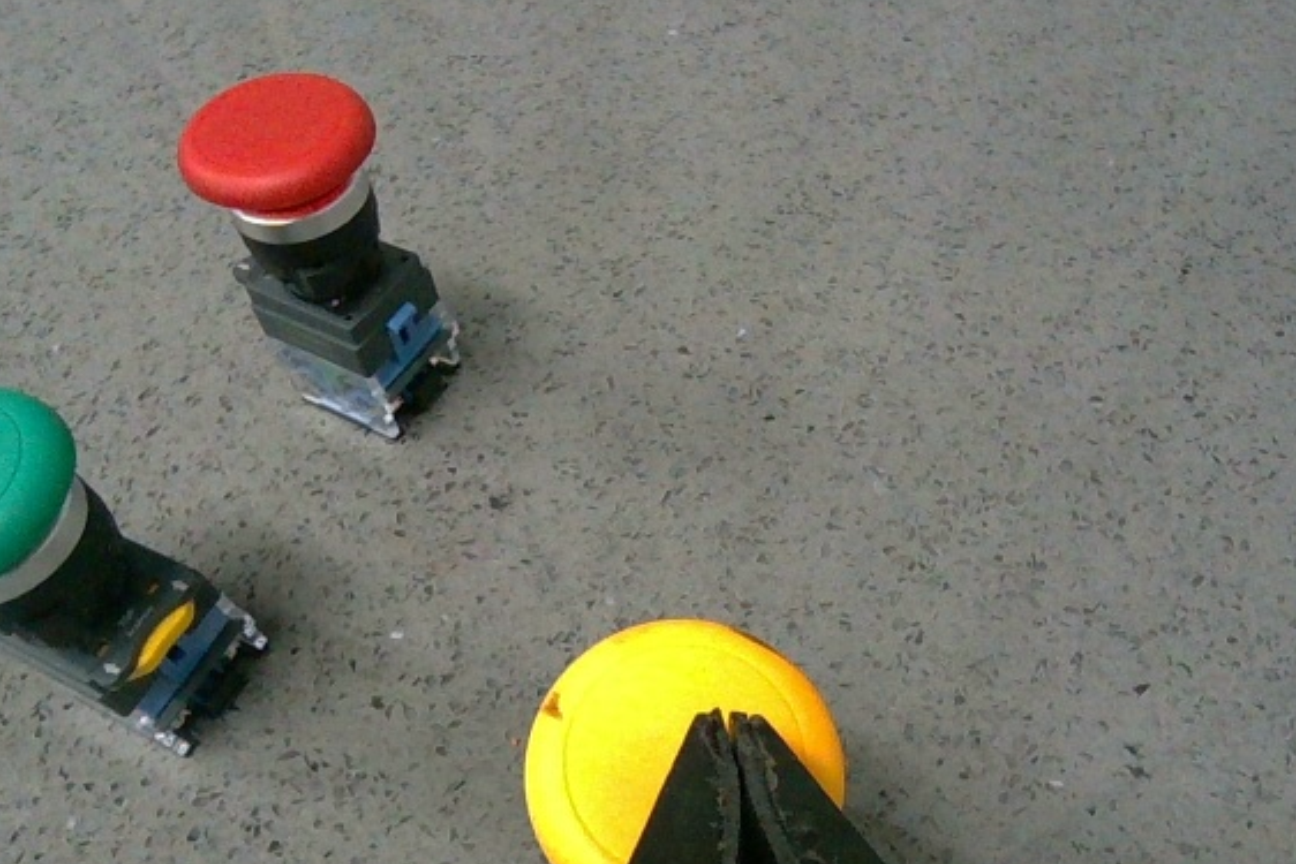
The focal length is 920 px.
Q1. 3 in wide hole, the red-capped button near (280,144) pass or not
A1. Yes.

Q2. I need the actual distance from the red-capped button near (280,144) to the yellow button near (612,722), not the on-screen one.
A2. Around 5.3 in.

